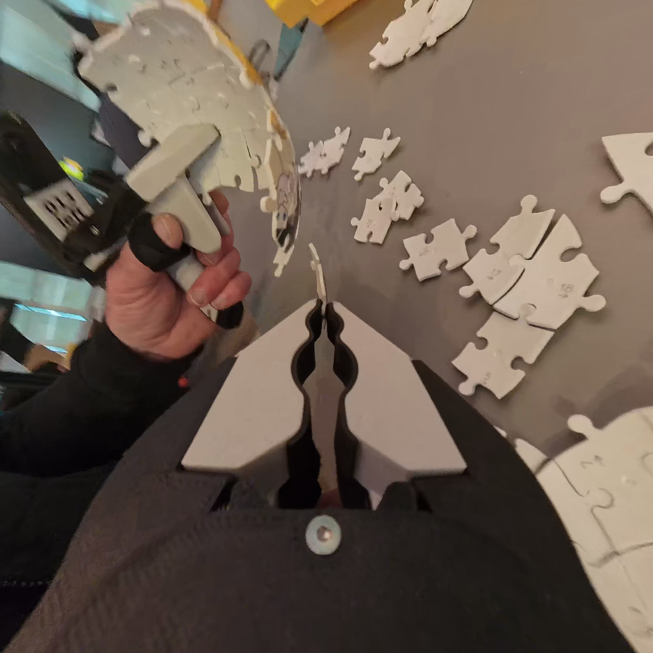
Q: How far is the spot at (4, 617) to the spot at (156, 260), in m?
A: 0.207 m
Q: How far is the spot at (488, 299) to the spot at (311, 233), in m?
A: 0.167 m
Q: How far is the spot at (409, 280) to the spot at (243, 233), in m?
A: 0.282 m
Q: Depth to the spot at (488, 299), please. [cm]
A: 12.2 cm
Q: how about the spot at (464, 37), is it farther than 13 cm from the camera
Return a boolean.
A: true
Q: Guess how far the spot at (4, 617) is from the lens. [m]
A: 0.151 m
